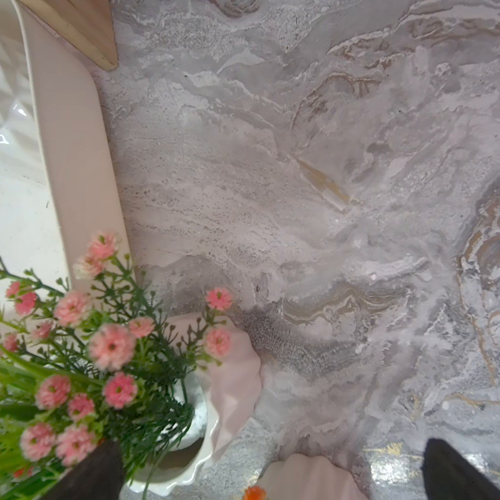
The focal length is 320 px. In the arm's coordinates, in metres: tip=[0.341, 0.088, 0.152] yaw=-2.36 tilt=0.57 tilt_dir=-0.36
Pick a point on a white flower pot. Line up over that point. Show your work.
White flower pot: pixel (310, 487)
Spot straight below the gripper: (319, 363)
Error right in the image: about -0.001 m
Error up in the image: about -0.062 m
Image right, in the arm's axes = (cos(yaw), sin(yaw)) = (cos(-2.36), sin(-2.36)) = (-0.710, -0.704)
Image up, in the arm's axes = (-sin(yaw), cos(yaw)) = (0.704, -0.710)
Move = error right * image right + error up * image up = -0.001 * (-0.710, -0.704) + (-0.062) * (0.704, -0.710) = (-0.043, 0.045) m
Target = tip + move = (0.341, 0.088) + (-0.043, 0.045) = (0.298, 0.133) m
Distance to move = sqrt((-0.043)^2 + 0.045^2) = 0.062 m
Lined up already (within 0.02 m)? 0.062 >= 0.02, so no
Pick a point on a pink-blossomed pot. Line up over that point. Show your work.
Pink-blossomed pot: pixel (225, 400)
Spot straight below the gripper: (319, 363)
Error right in the image: about -0.046 m
Error up in the image: about -0.009 m
Image right, in the arm's axes = (cos(yaw), sin(yaw)) = (cos(-2.36), sin(-2.36)) = (-0.710, -0.704)
Image up, in the arm's axes = (-sin(yaw), cos(yaw)) = (0.704, -0.710)
Move = error right * image right + error up * image up = -0.046 * (-0.710, -0.704) + (-0.009) * (0.704, -0.710) = (0.026, 0.039) m
Target = tip + move = (0.341, 0.088) + (0.026, 0.039) = (0.367, 0.127) m
Distance to move = sqrt(0.026^2 + 0.039^2) = 0.047 m
Lined up already (within 0.02 m)? 0.047 >= 0.02, so no
